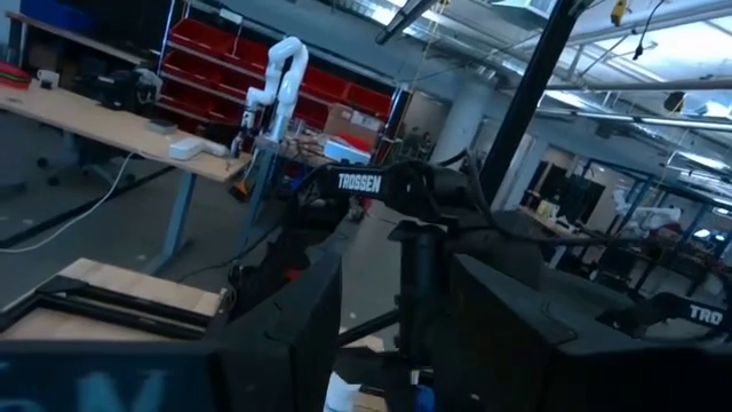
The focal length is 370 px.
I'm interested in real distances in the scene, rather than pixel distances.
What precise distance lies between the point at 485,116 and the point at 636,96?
1.927 m

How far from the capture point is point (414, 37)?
5417 millimetres

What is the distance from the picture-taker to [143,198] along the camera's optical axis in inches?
135.56

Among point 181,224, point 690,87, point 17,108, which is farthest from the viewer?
point 690,87

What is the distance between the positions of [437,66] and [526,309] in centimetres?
596.8

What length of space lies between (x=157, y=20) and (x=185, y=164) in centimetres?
369.0

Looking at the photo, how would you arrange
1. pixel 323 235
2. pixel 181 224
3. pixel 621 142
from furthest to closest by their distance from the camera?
1. pixel 621 142
2. pixel 181 224
3. pixel 323 235

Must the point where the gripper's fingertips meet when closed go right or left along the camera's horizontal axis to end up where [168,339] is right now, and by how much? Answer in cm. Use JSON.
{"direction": "left", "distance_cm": 41.3}

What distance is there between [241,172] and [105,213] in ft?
4.371

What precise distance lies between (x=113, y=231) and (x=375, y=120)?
7.280 ft

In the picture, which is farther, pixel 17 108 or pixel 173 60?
pixel 173 60

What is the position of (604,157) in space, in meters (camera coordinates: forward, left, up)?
(5.333, -3.425, 0.755)

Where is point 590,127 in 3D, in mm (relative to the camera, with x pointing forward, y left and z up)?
(5332, -3224, 1186)

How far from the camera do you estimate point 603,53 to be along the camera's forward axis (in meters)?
4.548

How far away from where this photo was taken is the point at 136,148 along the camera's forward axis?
2.140 metres

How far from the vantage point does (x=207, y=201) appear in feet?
12.624

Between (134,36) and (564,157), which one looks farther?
(564,157)

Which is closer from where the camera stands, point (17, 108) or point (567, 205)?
point (17, 108)

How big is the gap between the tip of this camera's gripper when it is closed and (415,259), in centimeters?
25.1

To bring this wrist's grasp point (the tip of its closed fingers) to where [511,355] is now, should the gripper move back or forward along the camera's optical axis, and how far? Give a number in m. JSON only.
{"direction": "back", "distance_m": 0.037}

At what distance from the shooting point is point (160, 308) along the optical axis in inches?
31.31

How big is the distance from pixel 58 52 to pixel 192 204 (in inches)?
110.78

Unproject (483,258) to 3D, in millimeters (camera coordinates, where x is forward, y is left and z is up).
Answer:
(312, -97, -41)

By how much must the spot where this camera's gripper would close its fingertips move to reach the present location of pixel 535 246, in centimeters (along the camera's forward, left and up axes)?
(20.8, -13.4, -1.3)

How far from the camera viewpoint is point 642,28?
382.5cm

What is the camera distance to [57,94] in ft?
8.548

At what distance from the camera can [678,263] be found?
160.14 inches
